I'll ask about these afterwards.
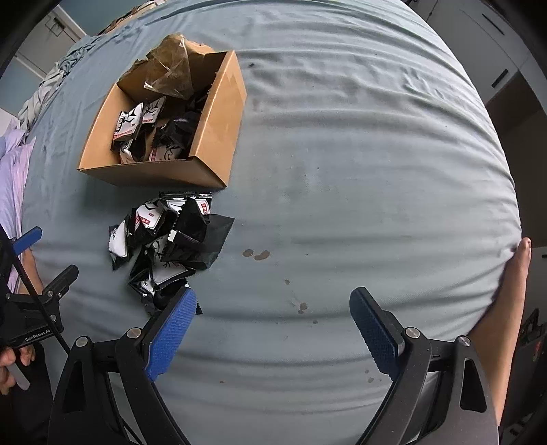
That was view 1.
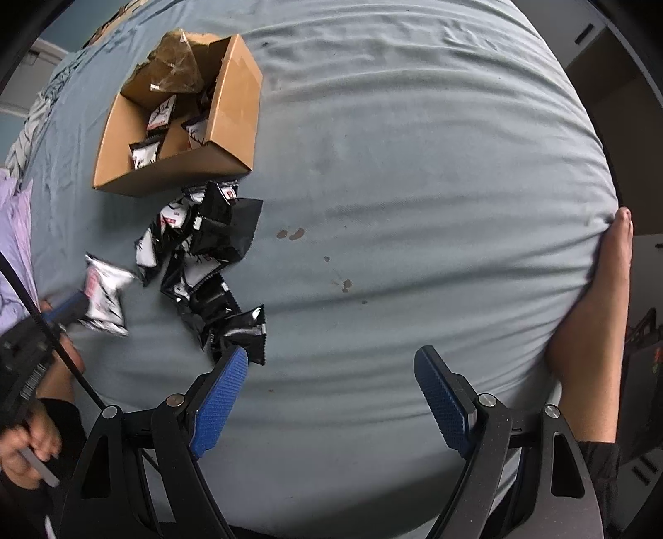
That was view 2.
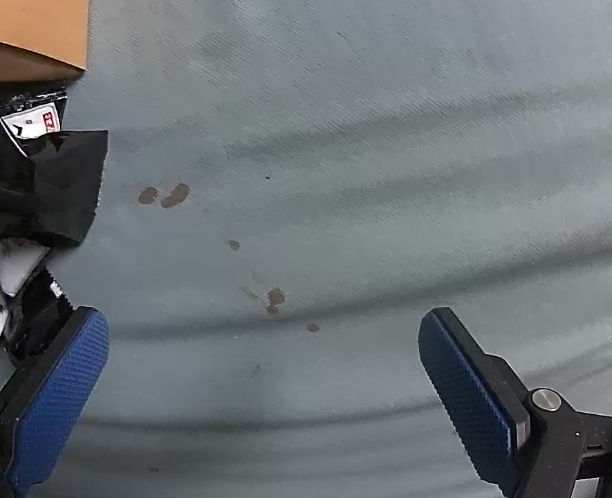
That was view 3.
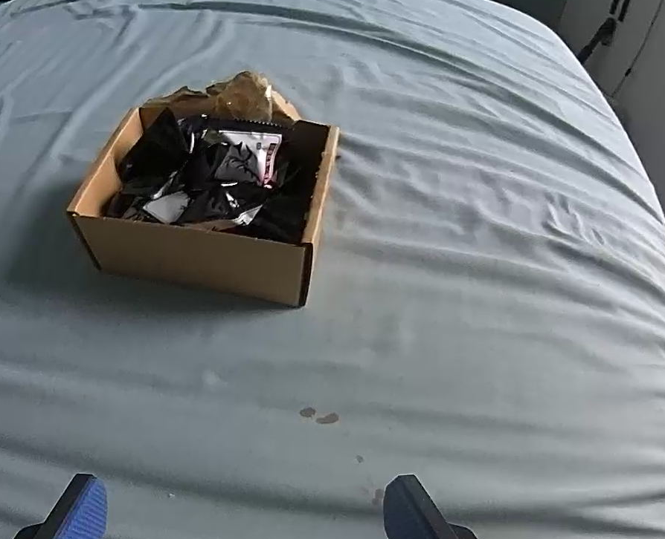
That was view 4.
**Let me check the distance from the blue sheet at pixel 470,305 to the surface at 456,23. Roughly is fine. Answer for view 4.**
around 590 millimetres

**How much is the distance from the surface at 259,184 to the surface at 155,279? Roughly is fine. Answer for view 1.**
around 143 millimetres

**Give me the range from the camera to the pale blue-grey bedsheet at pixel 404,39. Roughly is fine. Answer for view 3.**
around 153 millimetres

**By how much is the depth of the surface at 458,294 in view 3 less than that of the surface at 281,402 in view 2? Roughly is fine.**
66 millimetres

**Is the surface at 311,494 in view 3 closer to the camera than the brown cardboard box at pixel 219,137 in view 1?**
no

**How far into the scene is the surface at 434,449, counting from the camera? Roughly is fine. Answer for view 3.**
around 185 millimetres

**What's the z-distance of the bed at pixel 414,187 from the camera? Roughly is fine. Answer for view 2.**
around 202 millimetres

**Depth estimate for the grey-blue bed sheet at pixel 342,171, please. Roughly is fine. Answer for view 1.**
around 198 millimetres

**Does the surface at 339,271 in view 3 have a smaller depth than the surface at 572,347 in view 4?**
yes

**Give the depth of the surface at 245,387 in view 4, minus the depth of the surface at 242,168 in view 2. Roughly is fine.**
92 millimetres

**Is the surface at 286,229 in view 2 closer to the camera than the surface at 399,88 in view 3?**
no

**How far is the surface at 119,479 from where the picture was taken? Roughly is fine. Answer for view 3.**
around 213 millimetres

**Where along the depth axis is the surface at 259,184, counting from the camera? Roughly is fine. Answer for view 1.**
around 207 millimetres

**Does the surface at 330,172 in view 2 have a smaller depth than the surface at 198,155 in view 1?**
no

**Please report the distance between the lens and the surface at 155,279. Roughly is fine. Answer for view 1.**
around 187 millimetres

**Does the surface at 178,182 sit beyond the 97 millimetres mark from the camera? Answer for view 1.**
yes

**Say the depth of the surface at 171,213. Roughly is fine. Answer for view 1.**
around 186 millimetres

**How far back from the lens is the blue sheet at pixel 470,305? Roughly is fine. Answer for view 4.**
around 362 millimetres

